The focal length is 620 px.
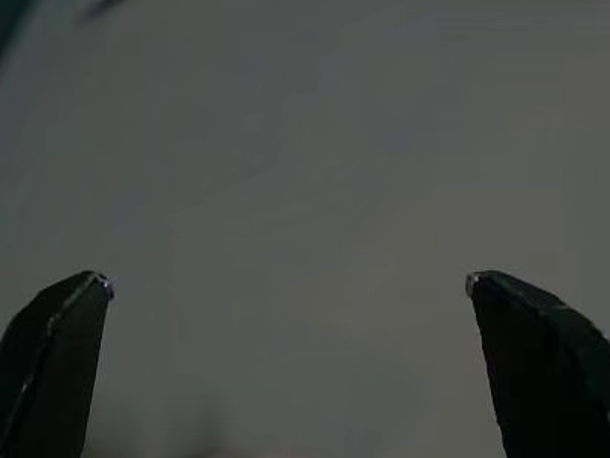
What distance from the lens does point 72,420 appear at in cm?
8.7

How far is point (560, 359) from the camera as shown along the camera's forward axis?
0.085 metres

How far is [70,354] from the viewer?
8.7 cm

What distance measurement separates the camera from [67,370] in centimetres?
8.6

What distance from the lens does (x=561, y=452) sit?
8.3 cm

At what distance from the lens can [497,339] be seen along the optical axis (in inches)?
4.10

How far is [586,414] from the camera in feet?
0.258

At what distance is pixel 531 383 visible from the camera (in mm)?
92

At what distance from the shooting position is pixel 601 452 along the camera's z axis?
2.97 inches
